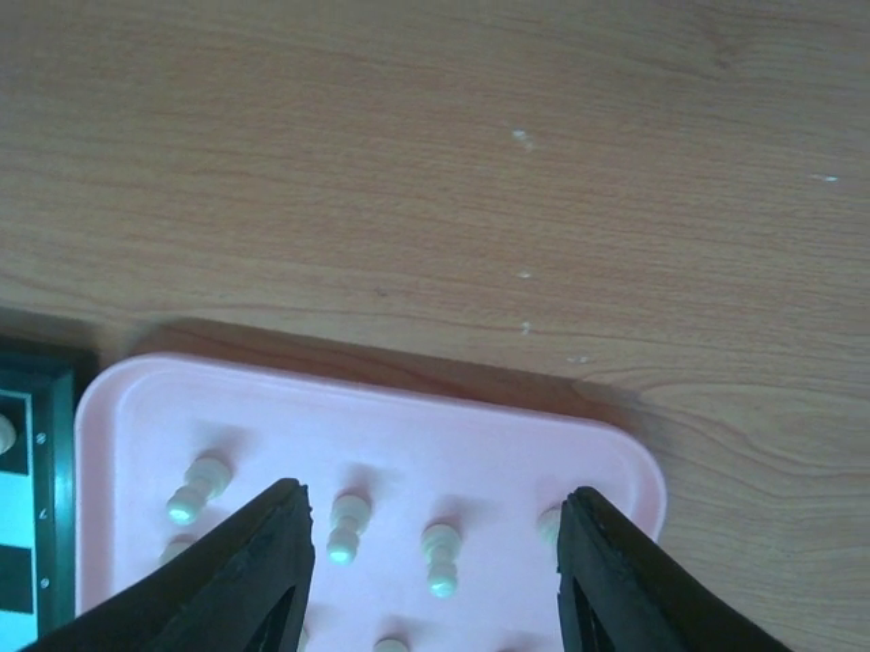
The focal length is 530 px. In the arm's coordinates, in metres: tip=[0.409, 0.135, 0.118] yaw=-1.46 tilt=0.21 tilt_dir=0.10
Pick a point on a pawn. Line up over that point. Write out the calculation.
Pawn: pixel (351, 512)
Going straight down, the gripper lands at: (443, 348)
Offset right in the image ≈ -0.034 m
Offset up in the image ≈ -0.064 m
Image right, in the arm's axes = (cos(yaw), sin(yaw)) = (cos(-1.46), sin(-1.46)) = (0.111, -0.994)
Image up, in the arm's axes = (-sin(yaw), cos(yaw)) = (0.994, 0.111)
Move = offset right * image right + offset up * image up = -0.034 * (0.111, -0.994) + (-0.064) * (0.994, 0.111) = (-0.067, 0.027) m
Target = tip + move = (0.409, 0.135) + (-0.067, 0.027) = (0.342, 0.162) m
Length of the move = sqrt((-0.067)^2 + 0.027^2) = 0.072 m
Lined up before moving (within 0.02 m)? 0.072 >= 0.02, so no
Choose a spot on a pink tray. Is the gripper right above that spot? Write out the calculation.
Pink tray: pixel (479, 467)
Going straight down, the gripper lands at: (443, 348)
Offset right in the image ≈ 0.015 m
Offset up in the image ≈ -0.048 m
Image right, in the arm's axes = (cos(yaw), sin(yaw)) = (cos(-1.46), sin(-1.46)) = (0.111, -0.994)
Image up, in the arm's axes = (-sin(yaw), cos(yaw)) = (0.994, 0.111)
Move = offset right * image right + offset up * image up = 0.015 * (0.111, -0.994) + (-0.048) * (0.994, 0.111) = (-0.046, -0.020) m
Target = tip + move = (0.409, 0.135) + (-0.046, -0.020) = (0.363, 0.115) m
Length of the move = sqrt((-0.046)^2 + (-0.020)^2) = 0.050 m
Lined up (within 0.02 m)? 0.050 >= 0.02, so no
